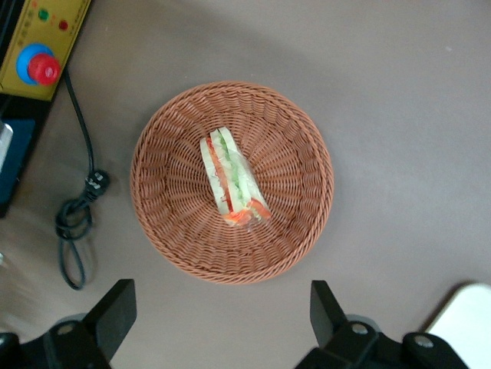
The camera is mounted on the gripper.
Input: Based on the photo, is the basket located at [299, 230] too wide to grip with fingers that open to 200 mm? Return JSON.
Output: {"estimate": true}
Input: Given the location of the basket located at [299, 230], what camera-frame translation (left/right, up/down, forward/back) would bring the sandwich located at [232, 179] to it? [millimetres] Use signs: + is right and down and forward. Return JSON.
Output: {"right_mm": 95, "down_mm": 73, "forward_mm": 69}
